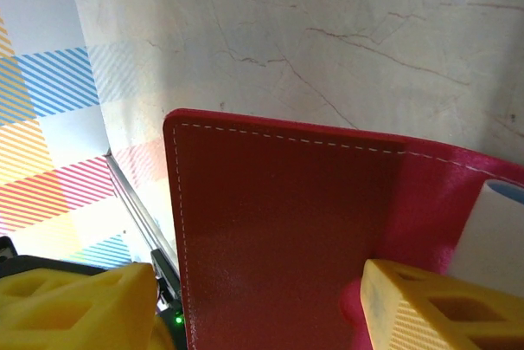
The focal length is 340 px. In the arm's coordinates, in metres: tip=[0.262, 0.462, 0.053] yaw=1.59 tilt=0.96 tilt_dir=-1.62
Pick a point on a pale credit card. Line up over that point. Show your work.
Pale credit card: at (501, 218)
Spot straight below the gripper: (283, 266)
Error right in the image ≈ 0.040 m
Error up in the image ≈ 0.030 m
Image right, in the arm's axes = (cos(yaw), sin(yaw)) = (cos(1.59), sin(1.59)) = (-0.019, 1.000)
Image up, in the arm's axes = (-sin(yaw), cos(yaw)) = (-1.000, -0.019)
Move = error right × image right + error up × image up = 0.040 × (-0.019, 1.000) + 0.030 × (-1.000, -0.019) = (-0.031, 0.039) m
New position = tip + move = (0.262, 0.462) + (-0.031, 0.039) = (0.231, 0.501) m
Distance to move = √((-0.031)² + 0.039²) = 0.050 m
Lined up before the move (within 0.02 m)? 0.050 ≥ 0.02, so no
